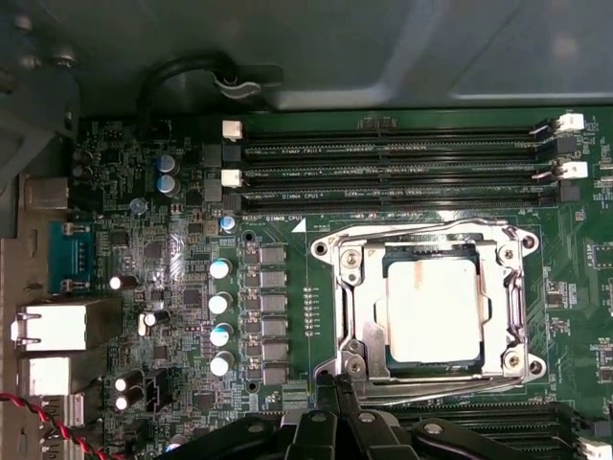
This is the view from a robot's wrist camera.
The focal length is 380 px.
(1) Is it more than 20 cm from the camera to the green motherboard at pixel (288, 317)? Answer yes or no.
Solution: no
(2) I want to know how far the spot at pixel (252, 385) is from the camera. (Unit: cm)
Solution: It's 16.7 cm away.
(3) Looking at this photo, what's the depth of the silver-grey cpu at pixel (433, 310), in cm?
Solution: 16.2 cm, roughly.
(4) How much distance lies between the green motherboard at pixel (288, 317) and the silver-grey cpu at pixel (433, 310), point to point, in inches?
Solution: About 2.5 in apart.
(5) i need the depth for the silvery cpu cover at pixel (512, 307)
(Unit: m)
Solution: Somewhere near 0.164 m.
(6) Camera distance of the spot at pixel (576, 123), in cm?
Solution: Maybe 15.6 cm.
